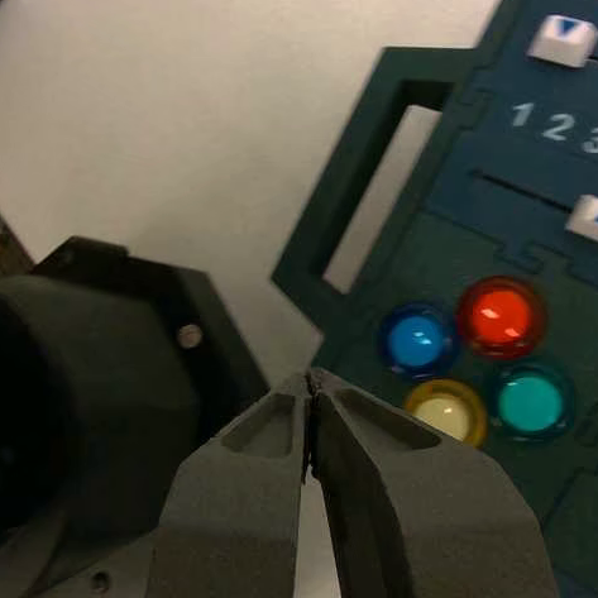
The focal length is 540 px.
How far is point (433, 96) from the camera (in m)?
0.239
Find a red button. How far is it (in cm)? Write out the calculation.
Location: (502, 312)
Edges: (457, 317), (544, 317)
Span in pixels = 544 - 457 = 87 px
Real span ≈ 3.2 cm
Distance from the camera = focal length * real span / span in pixels = 540 * 3.2 / 87 = 19.9 cm
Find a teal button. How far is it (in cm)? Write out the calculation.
Location: (531, 398)
Edges: (530, 374), (530, 433)
Span in pixels = 433 - 374 = 59 px
Real span ≈ 2.1 cm
Distance from the camera = focal length * real span / span in pixels = 540 * 2.1 / 59 = 19.2 cm
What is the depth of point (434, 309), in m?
0.220
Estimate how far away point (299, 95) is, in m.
0.346
